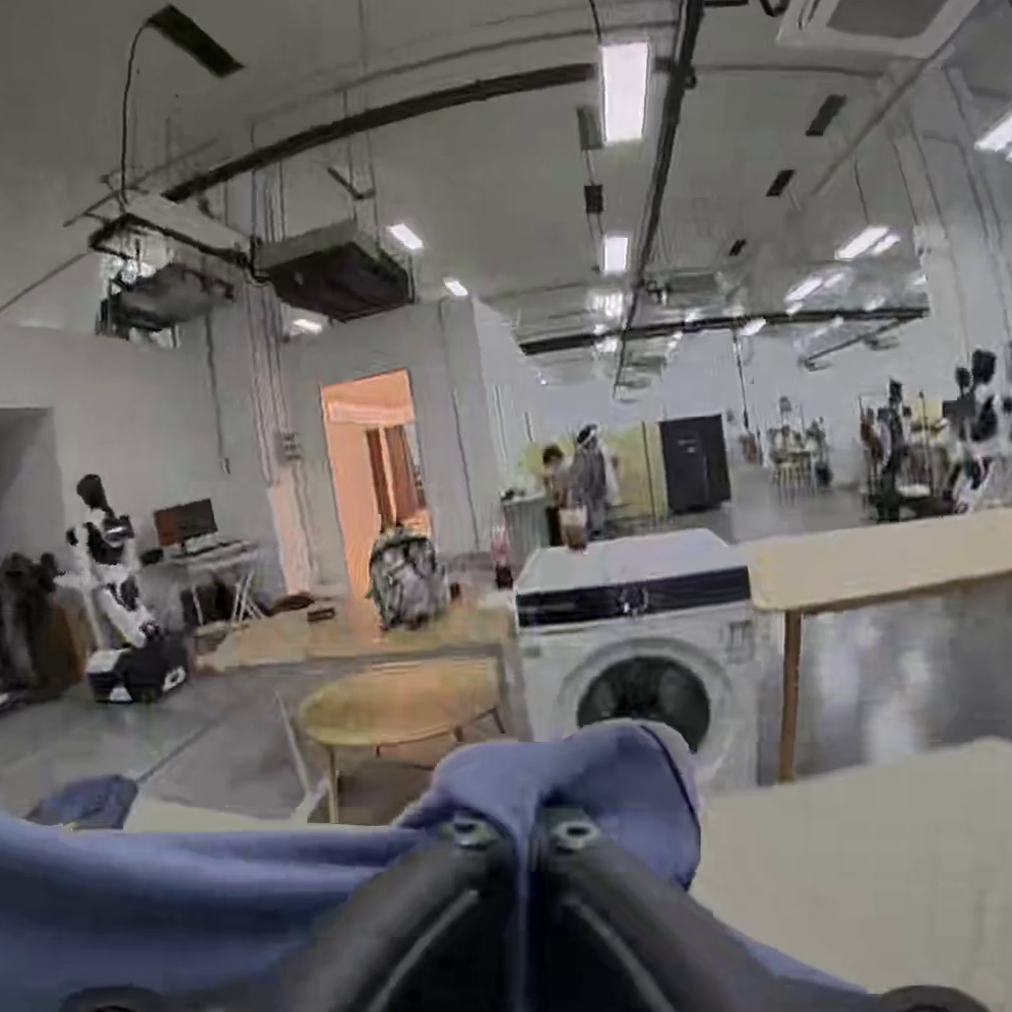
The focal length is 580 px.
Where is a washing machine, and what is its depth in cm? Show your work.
Pixel: (636, 625)
Edge pixels: (522, 680), (757, 654)
Apparent span = sqrt((757 - 522)^2 + (680 - 654)^2) = 236 px
Real span ≈ 59.5 cm
Distance from the camera = focal length * real span / apparent span = 580 * 59.5 / 236 = 146.2 cm
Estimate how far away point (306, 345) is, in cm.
637.4
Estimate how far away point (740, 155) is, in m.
6.621
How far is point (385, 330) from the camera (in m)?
6.274
